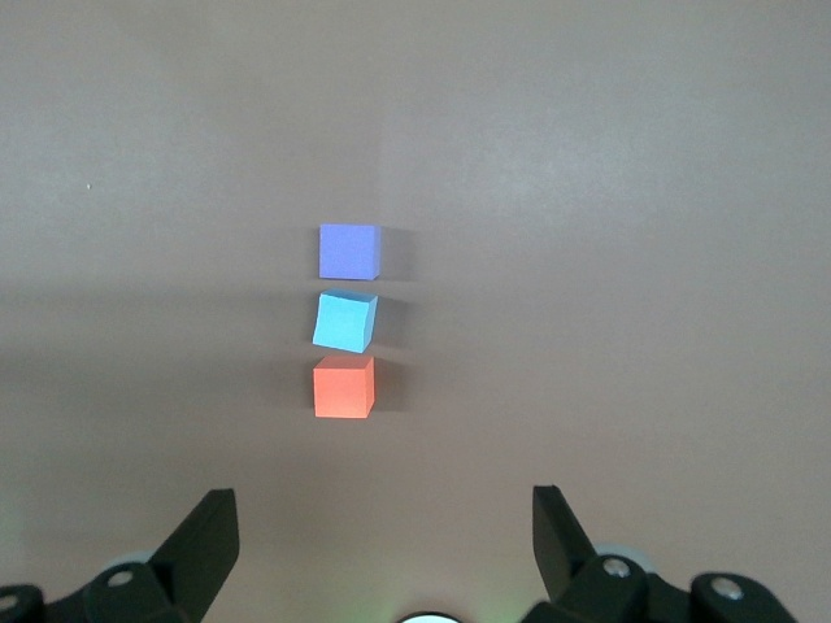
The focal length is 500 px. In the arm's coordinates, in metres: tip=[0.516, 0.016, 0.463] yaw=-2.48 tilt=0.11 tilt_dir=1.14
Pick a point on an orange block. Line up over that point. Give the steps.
Orange block: at (346, 387)
Spot straight below the gripper: (442, 299)
Gap right in the picture ≈ -0.111 m
Gap up in the picture ≈ -0.096 m
Picture right, in the arm's axes = (cos(yaw), sin(yaw)) = (cos(-2.48), sin(-2.48)) = (-0.789, -0.614)
Picture up, in the arm's axes = (-sin(yaw), cos(yaw)) = (0.614, -0.789)
Move = gap right * picture right + gap up * picture up = -0.111 * (-0.789, -0.614) + (-0.096) * (0.614, -0.789) = (0.029, 0.144) m
New position = tip + move = (0.516, 0.016) + (0.029, 0.144) = (0.545, 0.160) m
Distance to move = sqrt(0.029^2 + 0.144^2) = 0.147 m
Lined up before moving (within 0.02 m)? 0.147 >= 0.02, so no
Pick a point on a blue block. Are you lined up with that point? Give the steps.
Blue block: at (346, 322)
Spot straight below the gripper: (442, 299)
Gap right in the picture ≈ -0.108 m
Gap up in the picture ≈ -0.018 m
Picture right, in the arm's axes = (cos(yaw), sin(yaw)) = (cos(-2.48), sin(-2.48)) = (-0.789, -0.614)
Picture up, in the arm's axes = (-sin(yaw), cos(yaw)) = (0.614, -0.789)
Move = gap right * picture right + gap up * picture up = -0.108 * (-0.789, -0.614) + (-0.018) * (0.614, -0.789) = (0.074, 0.081) m
New position = tip + move = (0.516, 0.016) + (0.074, 0.081) = (0.590, 0.097) m
Distance to move = sqrt(0.074^2 + 0.081^2) = 0.110 m
Lined up (within 0.02 m)? 0.110 >= 0.02, so no
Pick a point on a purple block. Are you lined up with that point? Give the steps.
Purple block: at (351, 251)
Spot straight below the gripper: (442, 299)
Gap right in the picture ≈ -0.100 m
Gap up in the picture ≈ 0.062 m
Picture right, in the arm's axes = (cos(yaw), sin(yaw)) = (cos(-2.48), sin(-2.48)) = (-0.789, -0.614)
Picture up, in the arm's axes = (-sin(yaw), cos(yaw)) = (0.614, -0.789)
Move = gap right * picture right + gap up * picture up = -0.100 * (-0.789, -0.614) + 0.062 * (0.614, -0.789) = (0.117, 0.012) m
New position = tip + move = (0.516, 0.016) + (0.117, 0.012) = (0.633, 0.028) m
Distance to move = sqrt(0.117^2 + 0.012^2) = 0.118 m
Lined up (within 0.02 m)? 0.118 >= 0.02, so no
